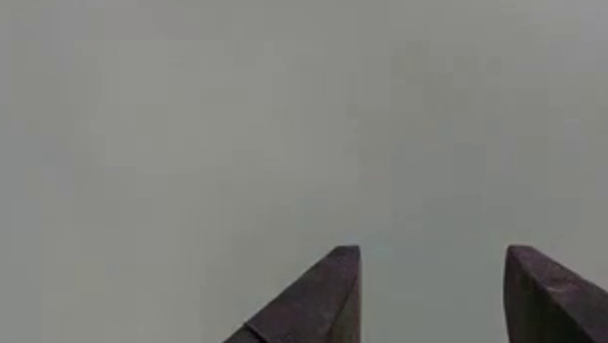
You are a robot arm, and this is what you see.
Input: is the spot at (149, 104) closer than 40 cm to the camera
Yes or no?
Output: Yes.
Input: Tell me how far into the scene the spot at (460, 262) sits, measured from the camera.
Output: About 18.8 cm.
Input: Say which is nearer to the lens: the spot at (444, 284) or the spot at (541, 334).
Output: The spot at (541, 334).
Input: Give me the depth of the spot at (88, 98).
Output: About 20.7 cm.
